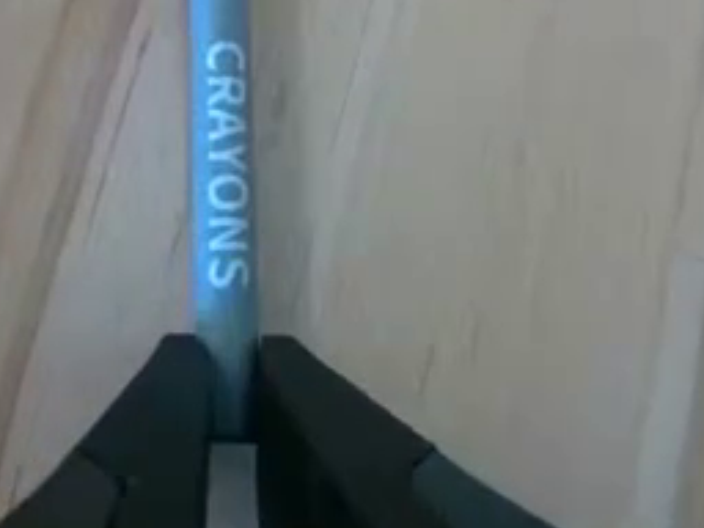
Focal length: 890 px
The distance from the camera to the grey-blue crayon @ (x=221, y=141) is ten centimetres.
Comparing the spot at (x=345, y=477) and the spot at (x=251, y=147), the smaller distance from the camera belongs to the spot at (x=345, y=477).
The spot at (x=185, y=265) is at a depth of ten centimetres.
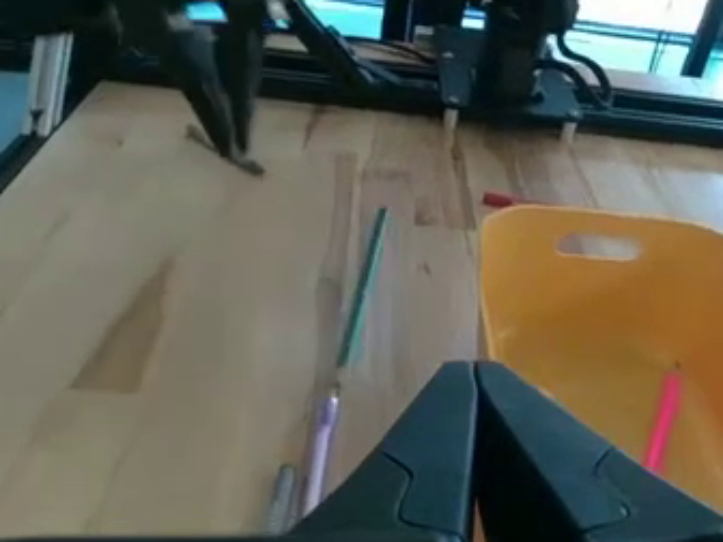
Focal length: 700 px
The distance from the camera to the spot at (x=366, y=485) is seven centimetres.
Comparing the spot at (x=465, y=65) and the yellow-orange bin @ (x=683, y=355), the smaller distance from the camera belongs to the yellow-orange bin @ (x=683, y=355).
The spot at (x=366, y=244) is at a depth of forty-six centimetres.
